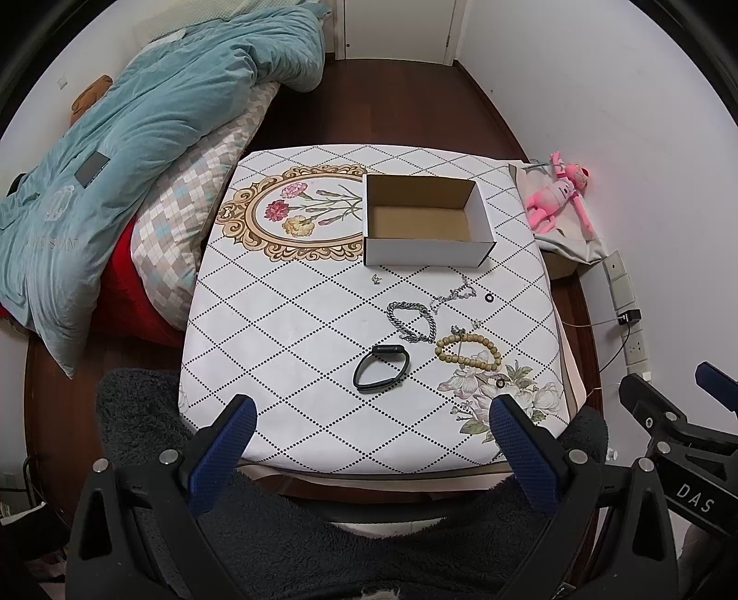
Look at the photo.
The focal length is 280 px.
- How far off is point (259, 425) from whoever took this picture? No need to be exact.
- ~322 millimeters
- closest to cam between point (179, 233) and point (284, 157)?
- point (179, 233)
- Okay, point (229, 440) versus point (271, 212): which one's closer to the camera?
- point (229, 440)
- Does the gap between the lens and point (169, 183) exceed 650 millimeters? (yes/no)
- no
- Check whether the distance from the camera to point (578, 396) is below 530 millimeters. (yes/no)
- yes
- Could you tell me how far apart point (179, 233) and point (271, 212) really are? No need to be exact.
- ~178 millimeters
